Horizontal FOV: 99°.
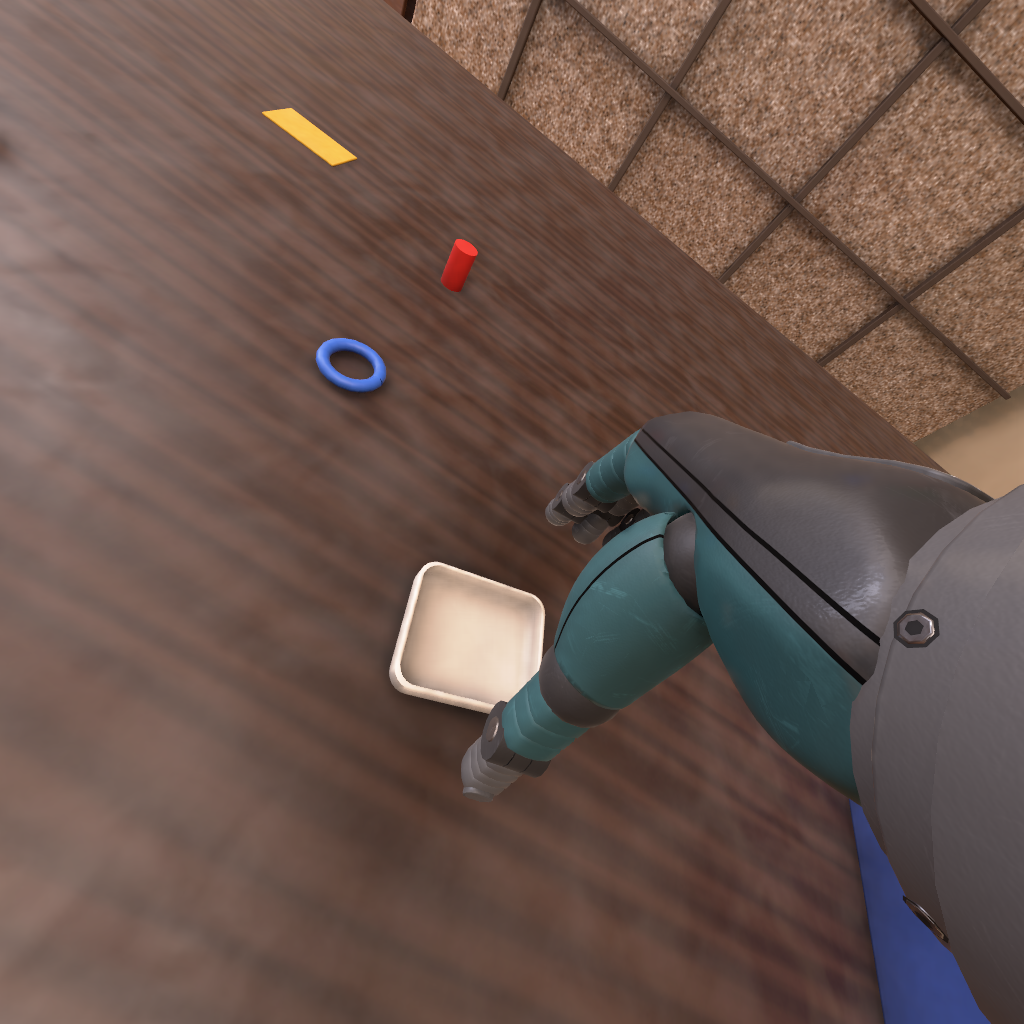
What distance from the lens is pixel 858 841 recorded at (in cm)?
29.0

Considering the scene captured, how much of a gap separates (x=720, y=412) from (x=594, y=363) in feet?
0.62

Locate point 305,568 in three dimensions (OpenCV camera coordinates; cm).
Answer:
(-10.0, 2.7, 21.2)

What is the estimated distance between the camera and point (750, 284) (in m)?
1.57

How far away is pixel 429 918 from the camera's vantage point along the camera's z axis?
6.69 inches

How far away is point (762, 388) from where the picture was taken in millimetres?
636

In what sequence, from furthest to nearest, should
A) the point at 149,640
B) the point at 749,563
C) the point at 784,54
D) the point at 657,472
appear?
the point at 784,54 → the point at 149,640 → the point at 657,472 → the point at 749,563

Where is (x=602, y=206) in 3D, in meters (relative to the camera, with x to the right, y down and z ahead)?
(0.145, -0.490, 0.702)

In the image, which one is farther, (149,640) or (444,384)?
(444,384)

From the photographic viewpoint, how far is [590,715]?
0.342ft

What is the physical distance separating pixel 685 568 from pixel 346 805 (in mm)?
172

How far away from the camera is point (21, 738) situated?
0.471 ft

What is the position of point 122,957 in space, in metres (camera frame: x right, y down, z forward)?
(-0.117, 0.134, 0.132)

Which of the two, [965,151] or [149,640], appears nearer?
[149,640]

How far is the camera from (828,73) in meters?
1.18

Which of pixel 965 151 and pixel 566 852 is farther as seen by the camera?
pixel 965 151

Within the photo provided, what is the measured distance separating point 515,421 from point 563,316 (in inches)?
7.40

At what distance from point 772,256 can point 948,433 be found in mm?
1076

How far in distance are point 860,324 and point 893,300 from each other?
10.3 cm

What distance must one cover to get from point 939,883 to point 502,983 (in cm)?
20.7

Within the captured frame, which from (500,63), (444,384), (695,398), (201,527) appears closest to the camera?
(201,527)

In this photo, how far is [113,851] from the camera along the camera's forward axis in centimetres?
14.1

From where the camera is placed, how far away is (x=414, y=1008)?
15.6 cm
